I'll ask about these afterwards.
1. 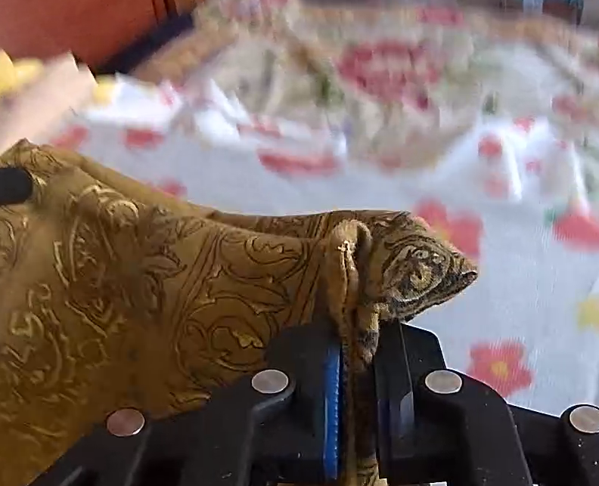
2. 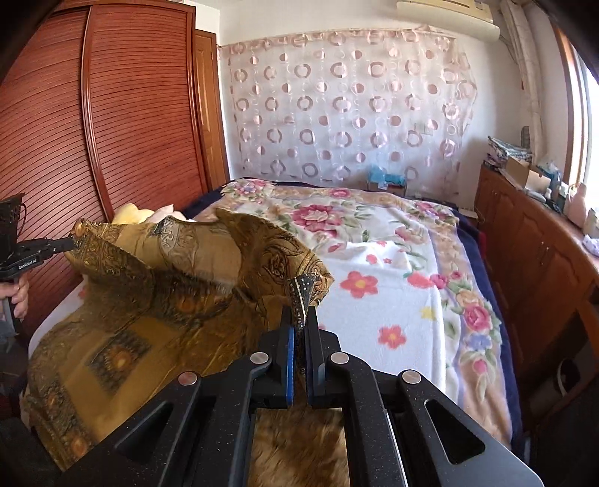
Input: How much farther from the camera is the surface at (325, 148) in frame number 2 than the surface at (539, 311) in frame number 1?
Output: 63.5 in
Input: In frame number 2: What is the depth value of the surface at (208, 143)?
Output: 73.9 in
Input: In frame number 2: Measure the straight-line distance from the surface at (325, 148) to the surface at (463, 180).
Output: 48.5 in
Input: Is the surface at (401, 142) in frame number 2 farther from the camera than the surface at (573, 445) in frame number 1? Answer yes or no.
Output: yes
